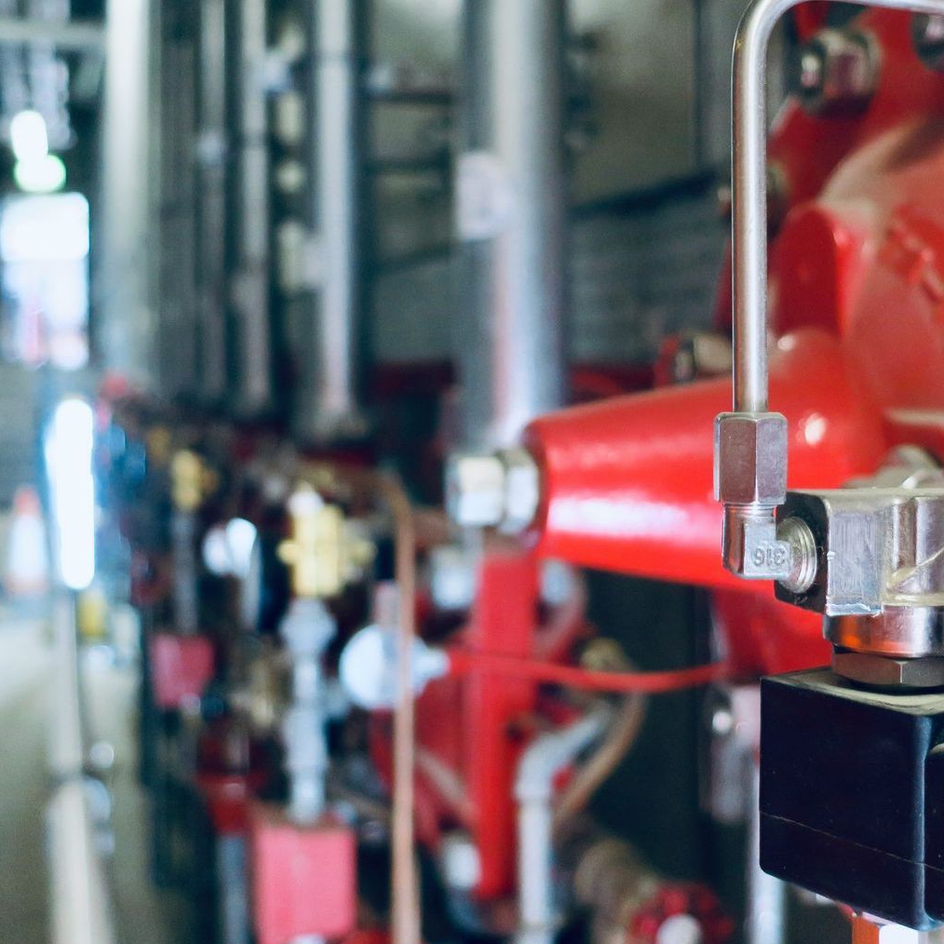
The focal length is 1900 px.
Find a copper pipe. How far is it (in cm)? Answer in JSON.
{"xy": [601, 760], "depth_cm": 111.1}
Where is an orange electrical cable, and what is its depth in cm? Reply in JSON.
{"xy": [589, 678], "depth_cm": 106.6}
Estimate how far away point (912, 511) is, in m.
0.606
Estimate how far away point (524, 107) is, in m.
1.109
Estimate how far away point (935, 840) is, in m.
0.593
